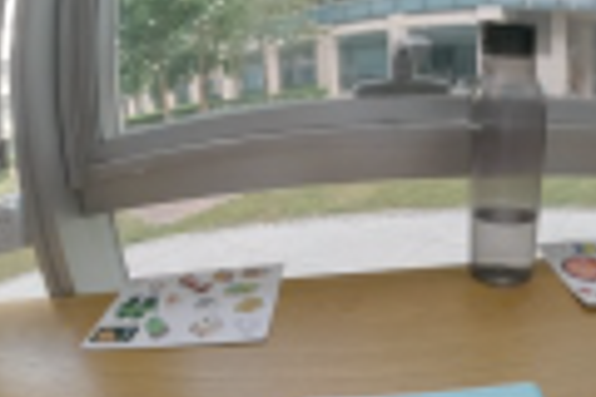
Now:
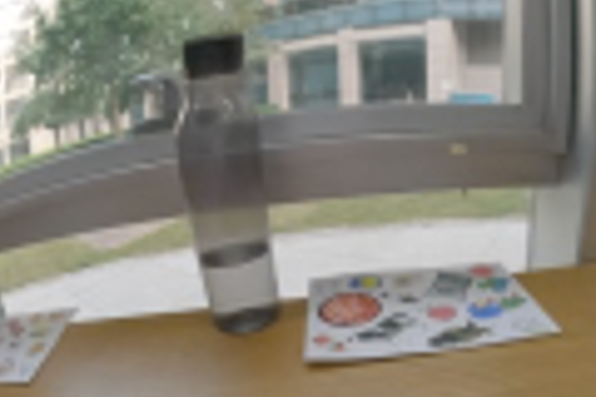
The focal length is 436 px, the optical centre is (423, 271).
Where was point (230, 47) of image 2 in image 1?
[529, 34]
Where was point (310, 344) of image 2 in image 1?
[580, 293]
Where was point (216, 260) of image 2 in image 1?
[489, 217]
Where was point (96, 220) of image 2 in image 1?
[309, 176]
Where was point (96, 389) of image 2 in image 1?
[375, 339]
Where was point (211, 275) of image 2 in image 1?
[479, 230]
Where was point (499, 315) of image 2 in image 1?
out of view
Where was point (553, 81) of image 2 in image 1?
out of view
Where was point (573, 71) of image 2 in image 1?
out of view
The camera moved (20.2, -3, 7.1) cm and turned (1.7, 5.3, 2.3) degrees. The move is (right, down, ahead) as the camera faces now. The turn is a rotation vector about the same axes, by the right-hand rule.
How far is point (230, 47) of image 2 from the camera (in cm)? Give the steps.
Same point in image 1: (529, 34)
Lens distortion: too large to triangulate
Estimated depth ≈ 27.8 cm
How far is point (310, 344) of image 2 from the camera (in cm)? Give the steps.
Same point in image 1: (580, 293)
Lens distortion: too large to triangulate
Estimated depth ≈ 34.1 cm
